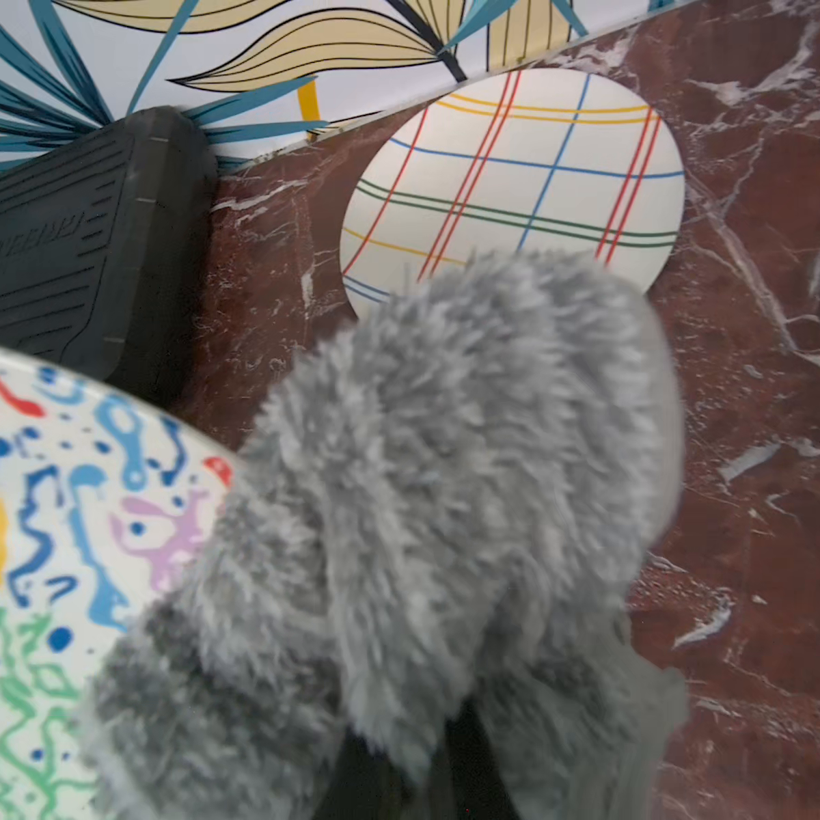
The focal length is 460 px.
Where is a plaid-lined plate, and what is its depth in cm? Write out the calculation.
Pixel: (538, 160)
Edges: (350, 200), (682, 170)
Size in pixels = √((682 − 350)² + (200 − 170)²) = 333 px
Actual size ≈ 25.4 cm
Depth = focal length × actual size ÷ size in pixels = 460 × 25.4 ÷ 333 = 35.1 cm
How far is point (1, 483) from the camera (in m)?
0.10
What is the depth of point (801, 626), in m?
0.23
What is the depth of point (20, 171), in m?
0.48
